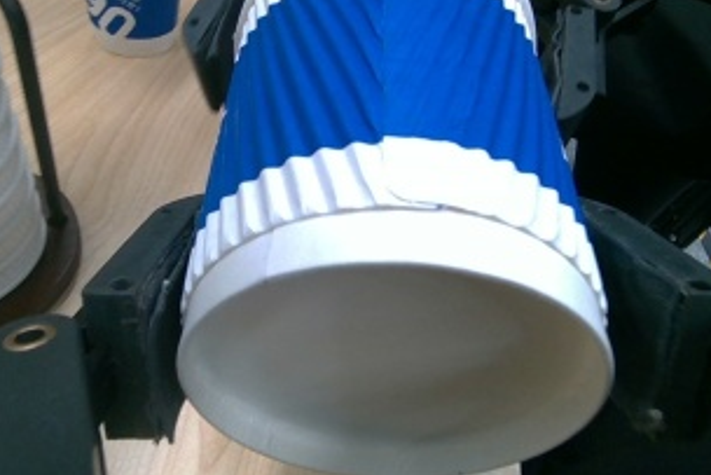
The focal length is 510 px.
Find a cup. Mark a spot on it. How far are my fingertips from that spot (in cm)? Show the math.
Where the fingertips would meet: pixel (374, 228), depth ~ 11.2 cm
Cup: pixel (391, 153), depth ~ 5.8 cm
Forward = object depth - fingertip depth = 5.8 - 11.2 = -5.4 cm
Right of the fingertips ~ -0.3 cm
Down from the fingertips ~ -1.2 cm
Straight-line distance = sqrt(forward**2 + right**2 + down**2) = sqrt((-5.4)**2 + (-0.3)**2 + (-1.2)**2) = 5.5 cm
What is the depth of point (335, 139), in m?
0.061
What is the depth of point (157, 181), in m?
0.289
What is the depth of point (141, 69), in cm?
36.2
